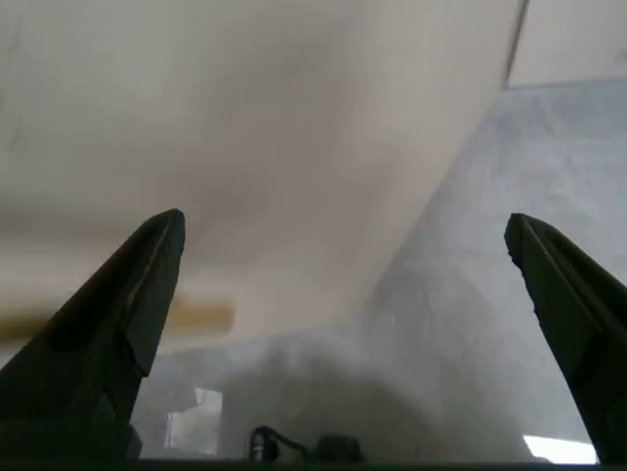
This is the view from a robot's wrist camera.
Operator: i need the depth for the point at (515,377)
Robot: Roughly 25.7 in.
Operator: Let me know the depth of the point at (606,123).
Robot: Roughly 27.1 in.
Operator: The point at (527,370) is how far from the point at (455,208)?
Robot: Roughly 10.8 in.
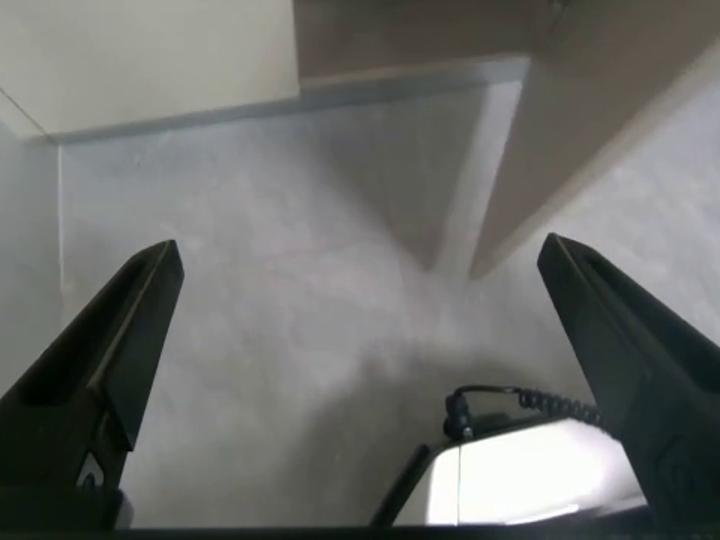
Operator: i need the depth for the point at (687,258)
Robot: Roughly 35.6 in.
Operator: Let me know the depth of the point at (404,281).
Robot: Roughly 32.4 in.
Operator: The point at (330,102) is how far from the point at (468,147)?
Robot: Roughly 10.2 in.
